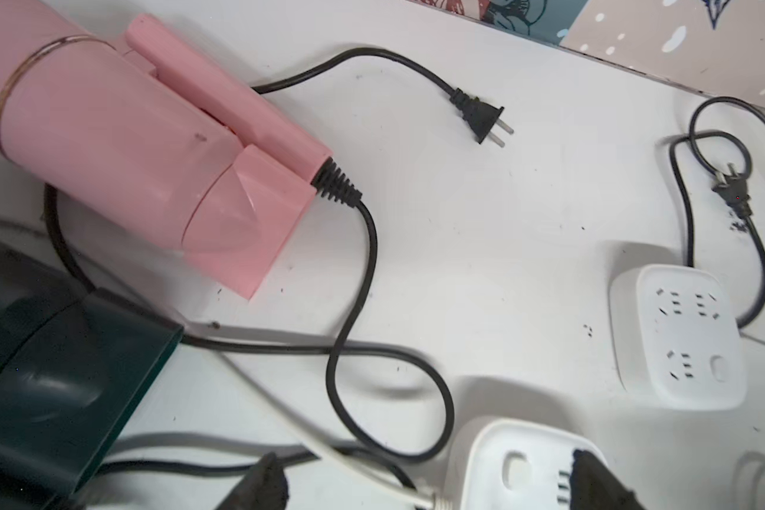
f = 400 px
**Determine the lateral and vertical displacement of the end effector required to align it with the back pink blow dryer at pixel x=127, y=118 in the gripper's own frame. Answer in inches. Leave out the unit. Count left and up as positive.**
5.1, 2.2

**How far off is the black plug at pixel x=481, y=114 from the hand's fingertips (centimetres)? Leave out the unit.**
25.1

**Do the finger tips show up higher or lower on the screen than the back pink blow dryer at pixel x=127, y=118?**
Lower.

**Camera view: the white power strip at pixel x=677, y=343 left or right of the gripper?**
right

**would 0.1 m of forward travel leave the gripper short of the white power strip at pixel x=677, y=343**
Yep.

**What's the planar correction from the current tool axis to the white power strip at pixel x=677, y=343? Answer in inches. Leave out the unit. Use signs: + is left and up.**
-7.1, -3.9

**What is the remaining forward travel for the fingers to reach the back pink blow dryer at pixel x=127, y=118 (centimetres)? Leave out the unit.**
11.5

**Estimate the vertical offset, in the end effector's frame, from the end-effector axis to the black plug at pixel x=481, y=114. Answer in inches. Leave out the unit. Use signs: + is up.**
1.4

